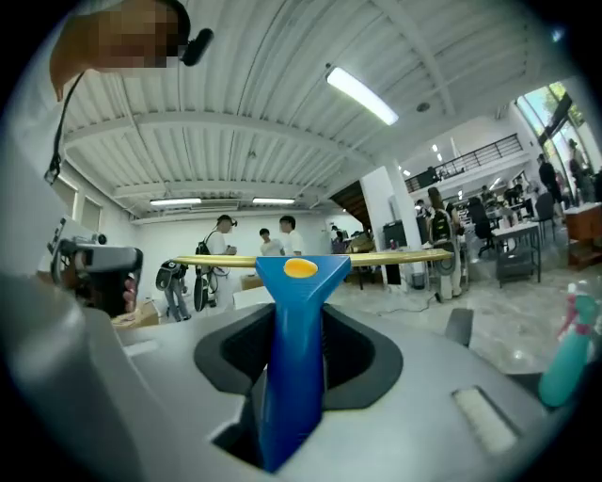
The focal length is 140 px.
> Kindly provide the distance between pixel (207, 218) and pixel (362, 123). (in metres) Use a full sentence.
Pixel (207, 218) and pixel (362, 123) are 4.71 m apart.
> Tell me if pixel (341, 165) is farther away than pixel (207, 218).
no
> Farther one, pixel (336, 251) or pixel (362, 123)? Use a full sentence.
Between pixel (336, 251) and pixel (362, 123), the greater distance from the camera belongs to pixel (336, 251).
